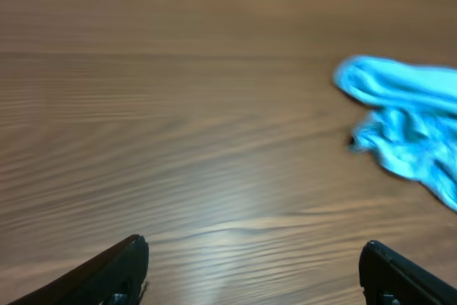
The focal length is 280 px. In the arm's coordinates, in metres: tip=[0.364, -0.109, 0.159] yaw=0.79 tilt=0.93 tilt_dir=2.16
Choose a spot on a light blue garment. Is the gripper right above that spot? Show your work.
Light blue garment: pixel (443, 130)
Where the gripper would land: (204, 270)
Gap right in the picture ~ 0.302 m
Gap up in the picture ~ 0.178 m
Picture right, in the arm's axes = (cos(yaw), sin(yaw)) = (cos(0.79), sin(0.79)) = (0.704, 0.710)
Picture up, in the arm's axes = (-sin(yaw), cos(yaw)) = (-0.710, 0.704)
Move = gap right * picture right + gap up * picture up = 0.302 * (0.704, 0.710) + 0.178 * (-0.710, 0.704) = (0.086, 0.340) m
New position = tip + move = (0.364, -0.109) + (0.086, 0.340) = (0.450, 0.231) m
Length of the move = sqrt(0.086**2 + 0.340**2) = 0.351 m
Lined up (within 0.02 m)? 0.351 >= 0.02, so no
